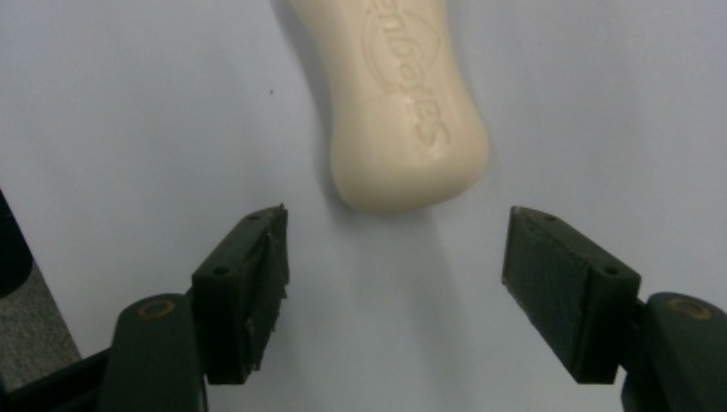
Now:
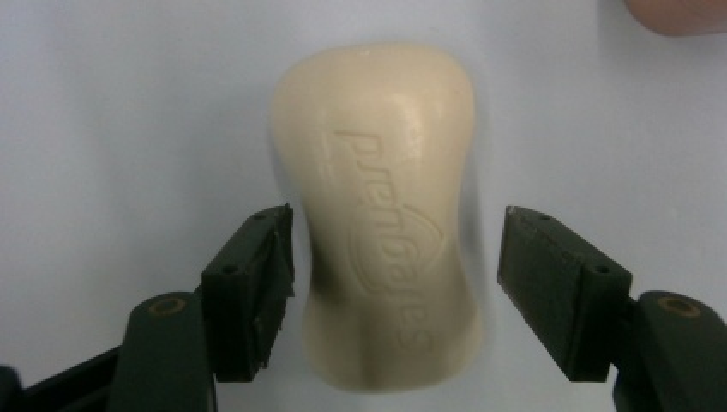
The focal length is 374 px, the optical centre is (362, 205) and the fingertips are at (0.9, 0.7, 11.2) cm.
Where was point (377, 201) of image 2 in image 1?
[381, 9]
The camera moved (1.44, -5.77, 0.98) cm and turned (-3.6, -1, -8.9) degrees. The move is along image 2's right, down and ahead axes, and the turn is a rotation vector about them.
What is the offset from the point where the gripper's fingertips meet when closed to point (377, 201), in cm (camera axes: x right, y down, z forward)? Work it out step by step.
Match in image 1: (381, 9)
Lens distortion: small
Without the rotation = (381, 9) rotated by (3.6, 1, 8.9) degrees = (421, -16)
Disparity in y = -16 − 201 = -217 px
Pixels from centre = -16 − 205 = -221 px
Depth = (focal length × move down − pixels from centre × move ahead) / disparity = (374 × (-5.77) − (-221) × 0.98) / (-217) = (-2157.98 − (-216.58)) / (-217) = -1941.4 / (-217) = 8.9 cm
Right of the camera = (x − centre x) × depth / focal length = (377 − 362) × 8.9 / 374 = 0.4 cm
Down from the camera = (y − centre y) × depth / focal length = (201 − 205) × 8.9 / 374 = -0.1 cm
Offset = (right, down, depth) − fingertips = (0.4, -0.1, 8.9) − (0.9, 0.7, 11.2) = (-0.5, -0.8, -2.3) cm
Between the fingers? maybe
